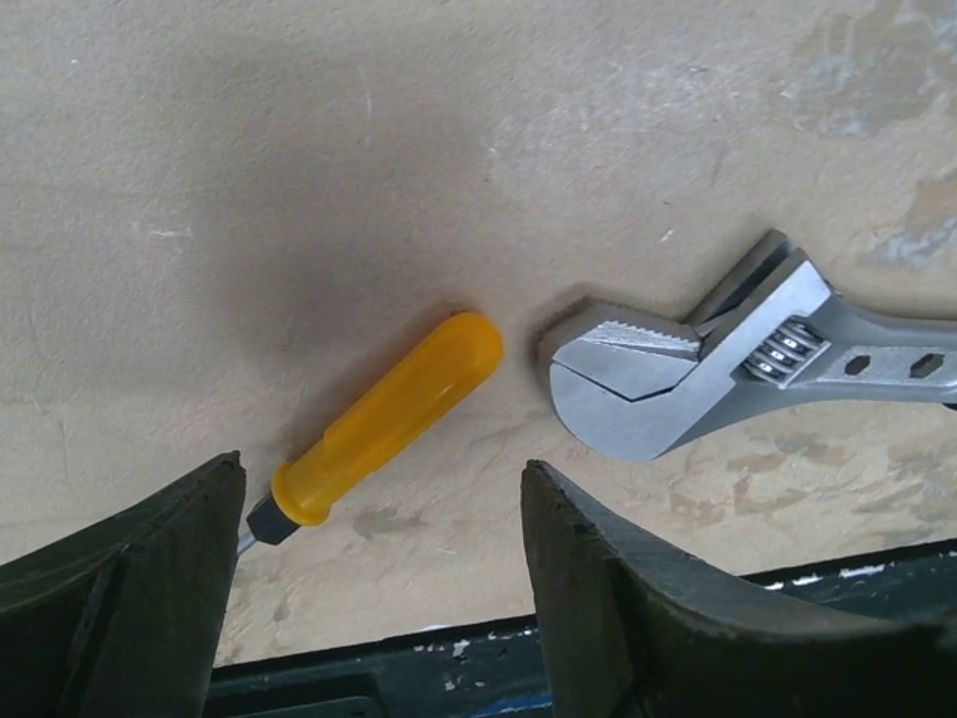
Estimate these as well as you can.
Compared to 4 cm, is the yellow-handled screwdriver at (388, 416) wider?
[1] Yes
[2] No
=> 2
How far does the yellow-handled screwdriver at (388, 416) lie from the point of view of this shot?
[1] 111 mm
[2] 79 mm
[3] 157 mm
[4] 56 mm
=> 3
